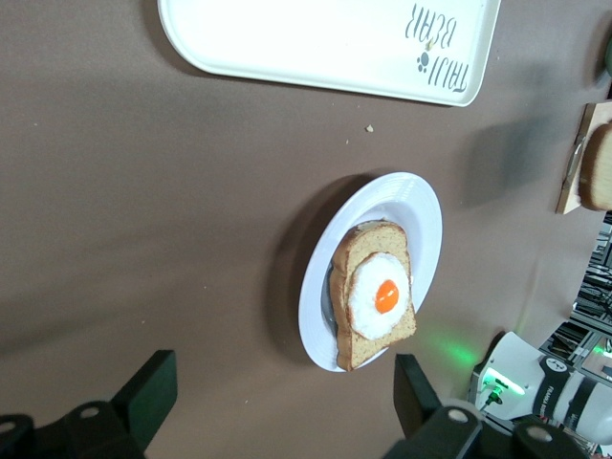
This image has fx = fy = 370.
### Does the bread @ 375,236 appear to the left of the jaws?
Nope.

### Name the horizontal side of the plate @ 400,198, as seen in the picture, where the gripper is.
Left.

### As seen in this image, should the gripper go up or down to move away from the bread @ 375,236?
Down.

